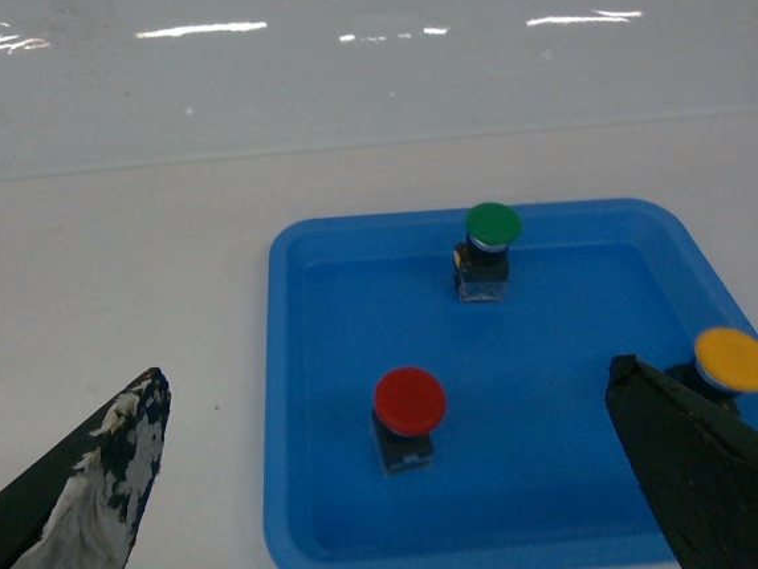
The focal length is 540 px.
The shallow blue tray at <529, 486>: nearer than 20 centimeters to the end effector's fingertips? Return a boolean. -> False
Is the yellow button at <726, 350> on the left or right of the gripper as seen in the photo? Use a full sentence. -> Relative to my fingers, the yellow button at <726, 350> is on my right.
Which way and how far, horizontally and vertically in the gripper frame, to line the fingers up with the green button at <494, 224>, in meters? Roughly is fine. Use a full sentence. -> To center the green button at <494, 224> on the tool axis, the gripper moves 0.09 meters to the right and 0.09 meters down.
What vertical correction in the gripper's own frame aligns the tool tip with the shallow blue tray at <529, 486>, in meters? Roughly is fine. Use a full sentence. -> For the arm to point straight at the shallow blue tray at <529, 486>, its up/down shift in the tool frame is 0.21 meters down.
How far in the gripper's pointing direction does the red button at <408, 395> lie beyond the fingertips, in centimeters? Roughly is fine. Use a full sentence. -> The remaining forward travel before the fingers are even with the red button at <408, 395> is 13 centimeters.
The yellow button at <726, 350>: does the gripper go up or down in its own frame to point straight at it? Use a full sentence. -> For pointing at the yellow button at <726, 350>, the required vertical shift in the tool frame is down.
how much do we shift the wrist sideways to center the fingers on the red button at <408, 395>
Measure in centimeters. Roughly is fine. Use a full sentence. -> The lateral offset of the red button at <408, 395> from the gripper fingertips is 3 centimeters to the right.
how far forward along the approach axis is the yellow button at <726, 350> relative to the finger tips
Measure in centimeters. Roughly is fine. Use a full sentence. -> Along the gripper's pointing direction, the yellow button at <726, 350> lies ahead of the fingertips by 15 centimeters.
